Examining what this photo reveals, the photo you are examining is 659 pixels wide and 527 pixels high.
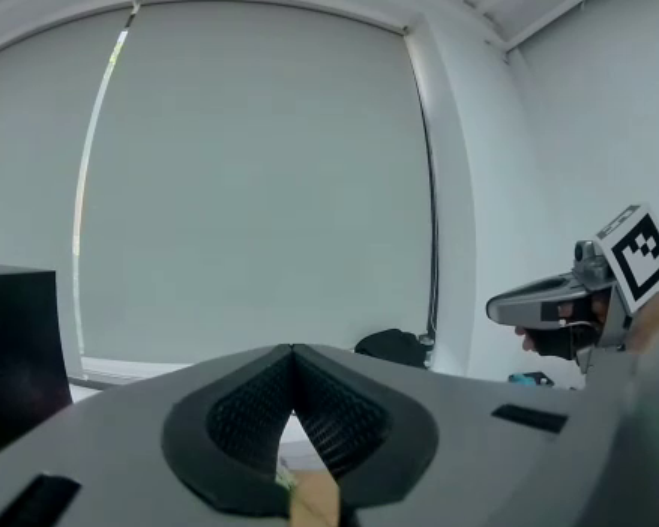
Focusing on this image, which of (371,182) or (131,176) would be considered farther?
(371,182)

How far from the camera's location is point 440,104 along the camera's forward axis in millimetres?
1061

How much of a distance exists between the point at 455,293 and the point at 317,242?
2.516 ft

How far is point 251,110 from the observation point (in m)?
0.800

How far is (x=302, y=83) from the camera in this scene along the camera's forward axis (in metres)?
0.874

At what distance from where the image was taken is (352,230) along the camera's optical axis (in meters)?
1.000

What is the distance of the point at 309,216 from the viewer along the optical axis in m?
0.923

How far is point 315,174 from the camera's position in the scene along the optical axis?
92.3 cm

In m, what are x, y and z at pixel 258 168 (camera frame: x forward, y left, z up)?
(0.831, 0.279, 0.383)

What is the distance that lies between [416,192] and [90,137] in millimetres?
1598

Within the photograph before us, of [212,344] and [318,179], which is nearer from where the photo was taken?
[212,344]

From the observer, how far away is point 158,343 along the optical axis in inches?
28.37

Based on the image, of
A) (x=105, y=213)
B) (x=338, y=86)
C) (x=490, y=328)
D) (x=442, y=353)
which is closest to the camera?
(x=105, y=213)

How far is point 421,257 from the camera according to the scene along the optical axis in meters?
1.162

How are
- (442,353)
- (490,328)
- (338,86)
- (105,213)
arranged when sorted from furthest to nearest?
(442,353), (490,328), (338,86), (105,213)

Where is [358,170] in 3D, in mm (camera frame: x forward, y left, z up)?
(999, -141, 426)

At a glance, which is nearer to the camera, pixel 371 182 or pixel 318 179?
pixel 318 179

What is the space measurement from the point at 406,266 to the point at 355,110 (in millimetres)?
816

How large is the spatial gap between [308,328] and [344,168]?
28.21 inches

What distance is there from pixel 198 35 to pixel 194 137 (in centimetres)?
62.3

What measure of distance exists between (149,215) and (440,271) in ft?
4.647

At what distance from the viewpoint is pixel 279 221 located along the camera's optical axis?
877 millimetres

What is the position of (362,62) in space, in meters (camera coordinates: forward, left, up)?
(0.991, -0.230, 1.107)
